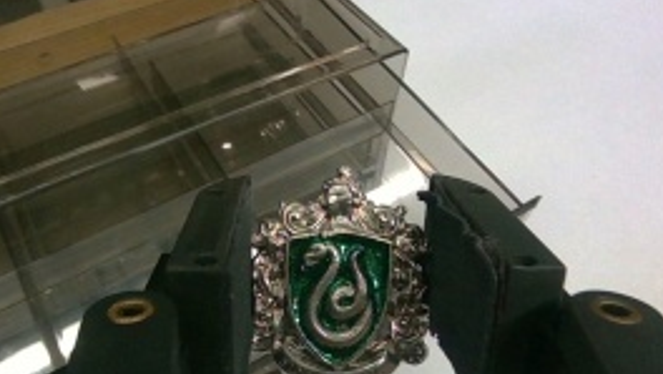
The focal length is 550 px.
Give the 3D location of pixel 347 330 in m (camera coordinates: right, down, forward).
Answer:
(0.003, 0.025, 0.095)

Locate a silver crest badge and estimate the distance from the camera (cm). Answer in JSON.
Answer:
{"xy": [337, 282], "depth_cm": 9.8}

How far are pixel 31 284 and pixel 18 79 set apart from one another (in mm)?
127

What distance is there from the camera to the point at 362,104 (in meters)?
0.213

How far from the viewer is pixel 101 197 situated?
0.176 metres

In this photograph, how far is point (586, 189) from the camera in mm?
309

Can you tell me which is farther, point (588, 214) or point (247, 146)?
point (588, 214)

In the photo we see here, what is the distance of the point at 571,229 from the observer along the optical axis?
0.955 ft

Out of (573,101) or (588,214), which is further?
(573,101)

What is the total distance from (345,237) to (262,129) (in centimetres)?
10.6

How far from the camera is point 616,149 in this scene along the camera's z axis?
32.9 centimetres

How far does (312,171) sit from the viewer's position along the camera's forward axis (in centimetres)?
22.7

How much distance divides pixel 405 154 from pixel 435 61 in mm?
162

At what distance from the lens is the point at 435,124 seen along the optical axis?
19.7cm

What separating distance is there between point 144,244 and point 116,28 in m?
0.133

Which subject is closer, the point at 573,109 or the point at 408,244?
the point at 408,244

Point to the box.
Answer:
(59, 139)

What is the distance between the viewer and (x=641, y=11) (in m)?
0.417

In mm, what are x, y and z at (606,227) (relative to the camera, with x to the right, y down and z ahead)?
(142, 21, 294)
